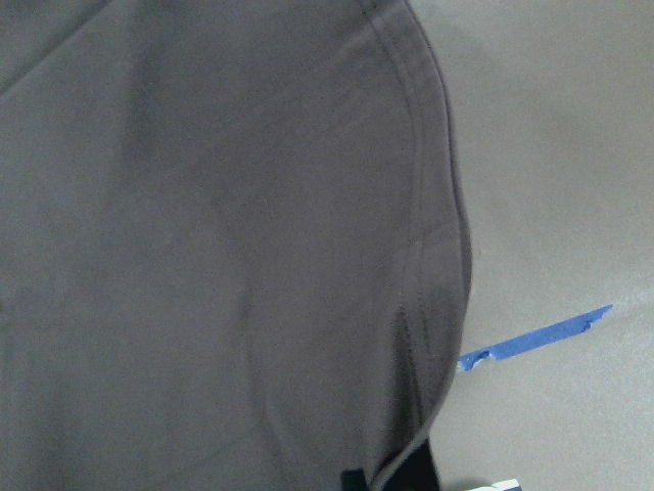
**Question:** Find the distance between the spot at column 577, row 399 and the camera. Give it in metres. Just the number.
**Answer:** 0.270

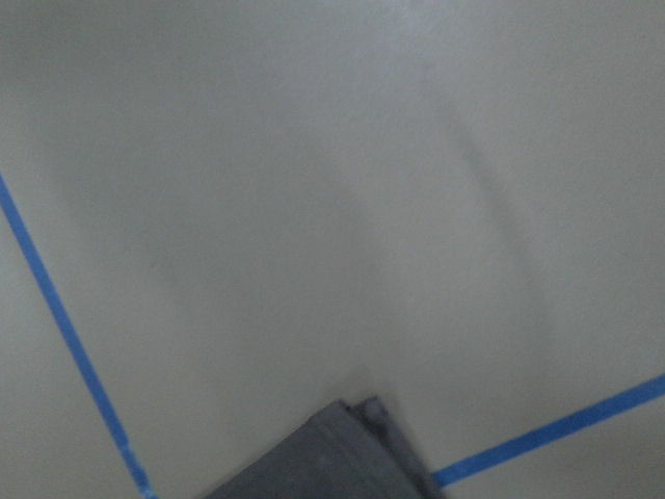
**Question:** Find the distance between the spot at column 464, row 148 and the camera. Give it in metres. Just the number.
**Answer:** 0.264

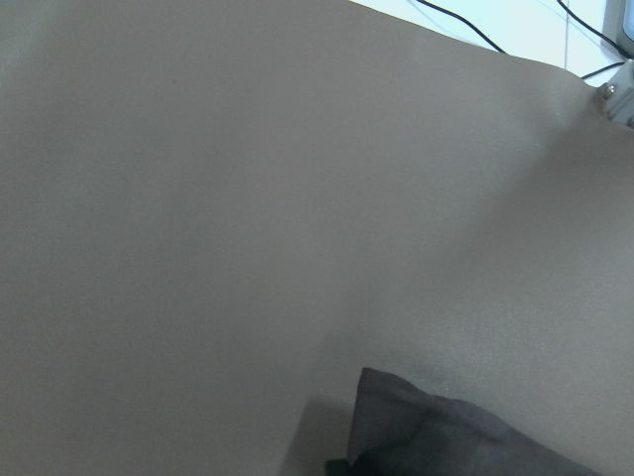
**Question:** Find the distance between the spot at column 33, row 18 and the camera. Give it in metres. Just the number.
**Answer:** 0.255

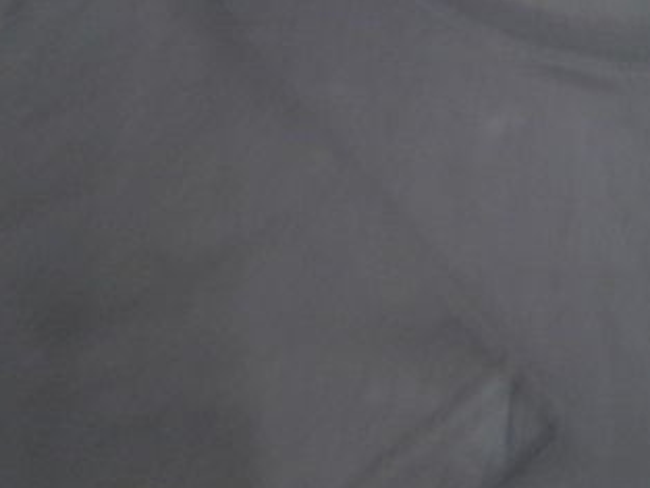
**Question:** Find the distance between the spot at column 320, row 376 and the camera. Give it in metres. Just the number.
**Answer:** 0.263

